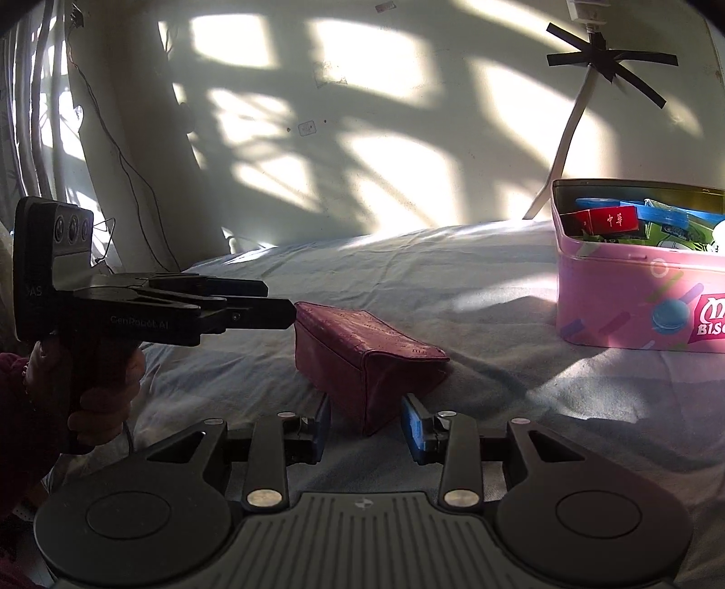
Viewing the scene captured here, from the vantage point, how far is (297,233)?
2.136ft

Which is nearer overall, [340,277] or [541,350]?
[541,350]

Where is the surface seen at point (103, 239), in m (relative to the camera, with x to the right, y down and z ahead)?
(-0.721, -0.216, 0.698)

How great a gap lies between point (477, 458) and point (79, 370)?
21.2 cm

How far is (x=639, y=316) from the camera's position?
158 millimetres

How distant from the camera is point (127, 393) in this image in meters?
0.179

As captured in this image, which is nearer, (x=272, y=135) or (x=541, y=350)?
(x=541, y=350)

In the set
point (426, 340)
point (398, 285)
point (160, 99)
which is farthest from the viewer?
point (160, 99)

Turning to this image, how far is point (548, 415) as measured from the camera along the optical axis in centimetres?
15.6

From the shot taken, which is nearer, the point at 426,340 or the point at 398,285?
the point at 426,340

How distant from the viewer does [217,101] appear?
53.6cm

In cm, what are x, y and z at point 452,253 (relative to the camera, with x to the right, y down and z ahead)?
(10.4, -7.8, 39.2)

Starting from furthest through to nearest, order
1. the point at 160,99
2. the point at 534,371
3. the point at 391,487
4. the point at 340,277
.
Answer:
the point at 160,99
the point at 340,277
the point at 534,371
the point at 391,487

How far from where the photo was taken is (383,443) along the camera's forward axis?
6.56 inches

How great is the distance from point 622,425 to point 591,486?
0.388ft

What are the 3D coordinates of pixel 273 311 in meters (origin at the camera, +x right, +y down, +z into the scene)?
(-0.051, -0.004, 0.181)

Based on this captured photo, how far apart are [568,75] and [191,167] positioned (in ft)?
2.531

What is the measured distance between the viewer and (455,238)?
1.479 ft

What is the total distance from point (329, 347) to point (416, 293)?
17.1cm

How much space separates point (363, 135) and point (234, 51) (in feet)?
1.095

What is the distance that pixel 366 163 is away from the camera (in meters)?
0.522

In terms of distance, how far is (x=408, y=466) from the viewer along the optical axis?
0.513ft

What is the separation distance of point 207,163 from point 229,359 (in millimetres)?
557
